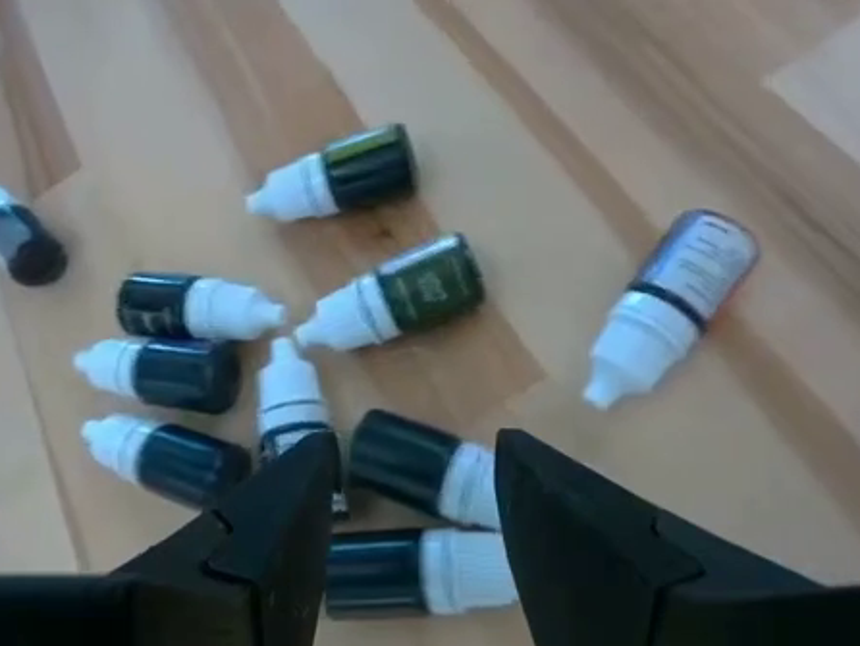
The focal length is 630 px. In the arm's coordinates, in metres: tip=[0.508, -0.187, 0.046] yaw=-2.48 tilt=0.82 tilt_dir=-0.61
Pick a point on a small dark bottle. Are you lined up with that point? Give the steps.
Small dark bottle: pixel (29, 249)
Where the gripper would land if it went straight down: (446, 491)
Gap right in the image ≈ -0.125 m
Gap up in the image ≈ 0.082 m
Image right, in the arm's axes = (cos(yaw), sin(yaw)) = (cos(-2.48), sin(-2.48)) = (-0.789, -0.614)
Image up, in the arm's axes = (-sin(yaw), cos(yaw)) = (0.614, -0.789)
Move = gap right × image right + gap up × image up = -0.125 × (-0.789, -0.614) + 0.082 × (0.614, -0.789) = (0.149, 0.012) m
New position = tip + move = (0.508, -0.187) + (0.149, 0.012) = (0.657, -0.175) m
Distance to move = √(0.149² + 0.012²) = 0.149 m
Lined up (within 0.02 m)? 0.149 ≥ 0.02, so no
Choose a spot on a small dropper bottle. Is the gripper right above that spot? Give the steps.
Small dropper bottle: pixel (166, 456)
Where the gripper would land if it went straight down: (446, 491)
Gap right in the image ≈ -0.069 m
Gap up in the image ≈ 0.013 m
Image right, in the arm's axes = (cos(yaw), sin(yaw)) = (cos(-2.48), sin(-2.48)) = (-0.789, -0.614)
Image up, in the arm's axes = (-sin(yaw), cos(yaw)) = (0.614, -0.789)
Move = gap right × image right + gap up × image up = -0.069 × (-0.789, -0.614) + 0.013 × (0.614, -0.789) = (0.062, 0.032) m
New position = tip + move = (0.508, -0.187) + (0.062, 0.032) = (0.570, -0.155) m
Distance to move = √(0.062² + 0.032²) = 0.070 m
Lined up (within 0.02 m)? 0.070 ≥ 0.02, so no
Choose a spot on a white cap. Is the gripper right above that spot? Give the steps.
White cap: pixel (465, 569)
Where the gripper would land if it went straight down: (446, 491)
Gap right in the image ≈ 0.003 m
Gap up in the image ≈ -0.016 m
Image right, in the arm's axes = (cos(yaw), sin(yaw)) = (cos(-2.48), sin(-2.48)) = (-0.789, -0.614)
Image up, in the arm's axes = (-sin(yaw), cos(yaw)) = (0.614, -0.789)
Move = gap right × image right + gap up × image up = 0.003 × (-0.789, -0.614) + (-0.016) × (0.614, -0.789) = (-0.012, 0.011) m
New position = tip + move = (0.508, -0.187) + (-0.012, 0.011) = (0.496, -0.176) m
Distance to move = √((-0.012)² + 0.011²) = 0.016 m
Lined up (within 0.02 m)? 0.016 < 0.02, so yes
